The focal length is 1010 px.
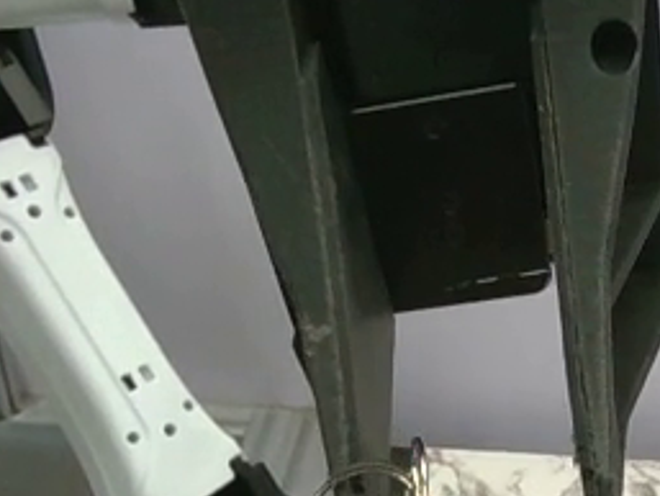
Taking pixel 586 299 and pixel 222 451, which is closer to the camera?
pixel 586 299

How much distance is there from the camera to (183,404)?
51.0 cm

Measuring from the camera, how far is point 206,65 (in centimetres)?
18.9

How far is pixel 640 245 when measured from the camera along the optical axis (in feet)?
0.640

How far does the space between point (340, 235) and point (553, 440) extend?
25.68 inches

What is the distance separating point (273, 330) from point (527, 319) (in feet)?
0.653

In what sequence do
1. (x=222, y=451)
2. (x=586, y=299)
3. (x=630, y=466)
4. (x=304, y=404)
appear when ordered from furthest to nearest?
(x=304, y=404) → (x=630, y=466) → (x=222, y=451) → (x=586, y=299)

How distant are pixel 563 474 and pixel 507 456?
47 millimetres

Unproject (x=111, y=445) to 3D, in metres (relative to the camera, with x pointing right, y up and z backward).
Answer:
(-0.103, -0.094, -0.488)

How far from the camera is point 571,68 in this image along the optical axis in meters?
0.174

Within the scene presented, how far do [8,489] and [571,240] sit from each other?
659mm

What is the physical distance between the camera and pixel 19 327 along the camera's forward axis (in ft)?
1.643

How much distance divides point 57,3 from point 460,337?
454mm

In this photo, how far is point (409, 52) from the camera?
0.669 ft

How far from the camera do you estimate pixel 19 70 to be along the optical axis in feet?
1.679

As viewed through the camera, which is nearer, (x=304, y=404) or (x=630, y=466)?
(x=630, y=466)

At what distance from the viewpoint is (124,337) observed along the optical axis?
1.662 feet

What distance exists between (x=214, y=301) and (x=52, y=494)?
0.185 meters

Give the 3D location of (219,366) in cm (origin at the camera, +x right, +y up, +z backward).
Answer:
(-8.8, -9.6, -82.4)

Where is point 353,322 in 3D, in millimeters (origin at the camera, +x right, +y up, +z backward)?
(4, -13, -178)

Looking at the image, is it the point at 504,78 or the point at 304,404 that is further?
the point at 304,404

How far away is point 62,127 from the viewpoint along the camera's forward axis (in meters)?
0.761

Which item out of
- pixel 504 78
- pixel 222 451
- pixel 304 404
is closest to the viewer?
pixel 504 78
